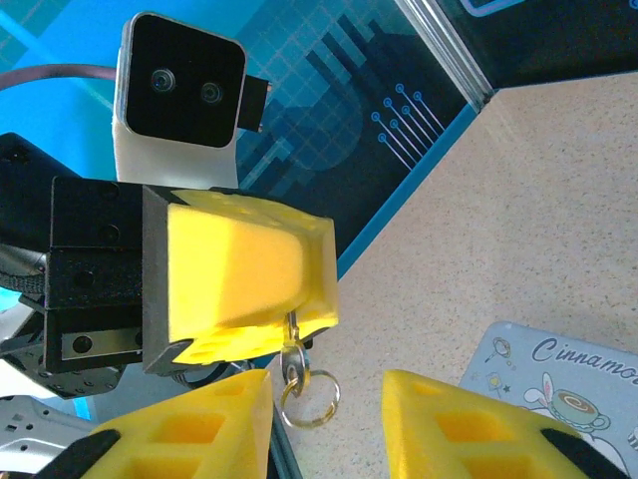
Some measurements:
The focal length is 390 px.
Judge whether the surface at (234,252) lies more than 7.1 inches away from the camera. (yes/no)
No.
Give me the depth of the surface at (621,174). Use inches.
17.5 inches.
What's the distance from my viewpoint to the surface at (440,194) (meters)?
0.675 meters.
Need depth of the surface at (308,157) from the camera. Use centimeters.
73.7 centimeters.
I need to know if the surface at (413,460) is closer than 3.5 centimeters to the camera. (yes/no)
No.
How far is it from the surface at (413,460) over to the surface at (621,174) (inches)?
20.3 inches.
